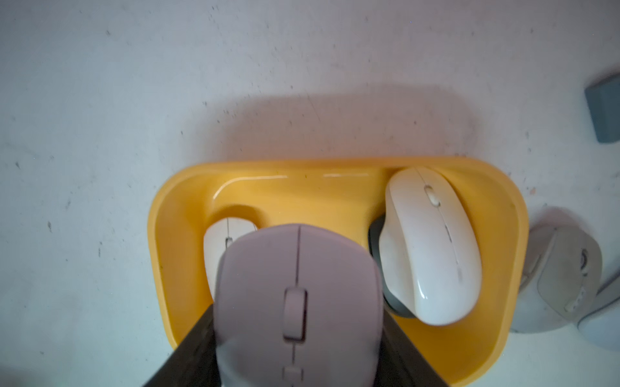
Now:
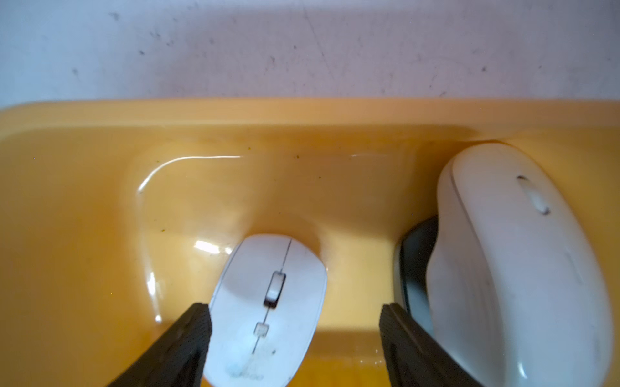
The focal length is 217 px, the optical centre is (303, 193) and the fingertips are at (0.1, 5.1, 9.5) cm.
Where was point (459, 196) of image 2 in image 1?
[392, 197]
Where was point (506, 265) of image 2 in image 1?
[412, 233]
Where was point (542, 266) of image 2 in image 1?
[431, 233]
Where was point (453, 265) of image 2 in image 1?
[392, 236]
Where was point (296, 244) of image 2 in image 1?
[306, 224]
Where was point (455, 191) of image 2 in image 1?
[391, 195]
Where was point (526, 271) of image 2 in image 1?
[422, 235]
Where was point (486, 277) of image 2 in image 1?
[403, 239]
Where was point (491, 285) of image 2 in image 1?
[405, 244]
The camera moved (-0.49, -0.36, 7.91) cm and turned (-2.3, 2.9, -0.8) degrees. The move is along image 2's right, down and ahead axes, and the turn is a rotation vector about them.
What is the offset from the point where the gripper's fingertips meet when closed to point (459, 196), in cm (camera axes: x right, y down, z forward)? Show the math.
Same point in image 1: (392, 197)
Lens distortion: small
With the camera's turn undone = (392, 197) rotated by (2.3, -2.9, 0.8) degrees = (379, 189)
Parallax in x = 379 - 459 = -80 px
Pixels from centre = 379 - 303 = 76 px
Depth = (focal length · move right - pixels from centre · move ahead) / parallax = (217 · (-0.49) - 76 · 7.91) / (-80) = (-106.33 - 601.16) / (-80) = -707.49 / (-80) = 8.8 cm
Right of the camera = (x - centre x) · depth / focal length = (459 - 303) · 8.8 / 217 = 6.3 cm
Down from the camera = (y - centre y) · depth / focal length = (196 - 193) · 8.8 / 217 = 0.1 cm
Offset = (right, down, depth) - fingertips = (6.3, 0.1, 8.8) - (0.1, 5.1, 9.5) = (6.2, -5.0, -0.7) cm
Between the fingers? no
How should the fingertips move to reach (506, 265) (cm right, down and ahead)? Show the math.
Same point in image 1: (412, 233)
Lens distortion: small
With the camera's turn undone = (412, 233) rotated by (2.3, -2.9, 0.8) degrees = (397, 225)
Parallax in x = 397 - 506 = -109 px
Pixels from centre = 397 - 303 = 94 px
Depth = (focal length · move right - pixels from centre · move ahead) / parallax = (217 · (-0.49) - 94 · 7.91) / (-109) = (-106.33 - 743.54) / (-109) = -849.87 / (-109) = 7.8 cm
Right of the camera ≈ 7.3 cm
Down from the camera ≈ 2.4 cm
Offset = (right, down, depth) - fingertips = (7.3, 2.4, 7.8) - (0.1, 5.1, 9.5) = (7.2, -2.7, -1.7) cm
Between the fingers? no
